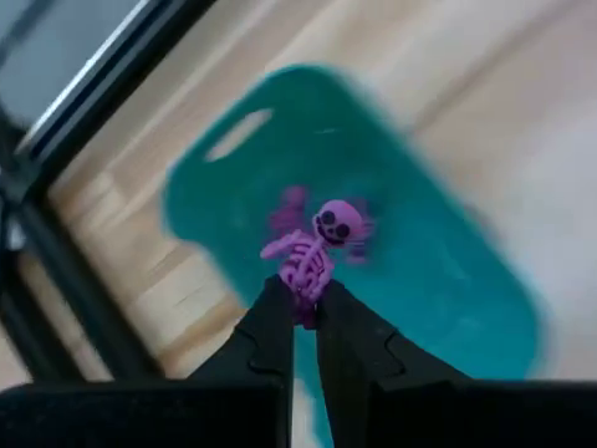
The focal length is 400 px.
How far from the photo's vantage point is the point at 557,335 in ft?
0.645

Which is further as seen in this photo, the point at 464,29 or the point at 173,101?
the point at 173,101

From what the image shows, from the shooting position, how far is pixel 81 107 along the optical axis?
24.1 cm

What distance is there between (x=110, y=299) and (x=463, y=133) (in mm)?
228

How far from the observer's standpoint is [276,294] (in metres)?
0.094

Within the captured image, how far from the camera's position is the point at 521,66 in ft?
0.655

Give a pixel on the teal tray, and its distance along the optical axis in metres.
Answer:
(428,274), 0.207 metres

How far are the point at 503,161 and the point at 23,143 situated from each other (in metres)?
0.285

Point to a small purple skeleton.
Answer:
(317,243)

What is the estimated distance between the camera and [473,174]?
0.205m

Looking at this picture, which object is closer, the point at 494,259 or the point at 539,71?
the point at 494,259

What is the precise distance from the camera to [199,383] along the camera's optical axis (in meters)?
0.035

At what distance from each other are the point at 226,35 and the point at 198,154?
0.319 ft

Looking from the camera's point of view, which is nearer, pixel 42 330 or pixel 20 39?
pixel 42 330

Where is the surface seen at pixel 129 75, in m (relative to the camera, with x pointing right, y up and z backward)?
(-0.103, 0.091, -0.239)

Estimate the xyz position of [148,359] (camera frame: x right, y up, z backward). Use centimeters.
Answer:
(-9.4, -8.4, -24.3)

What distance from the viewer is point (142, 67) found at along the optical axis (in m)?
0.241

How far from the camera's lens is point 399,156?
16.4cm

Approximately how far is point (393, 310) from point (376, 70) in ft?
0.412
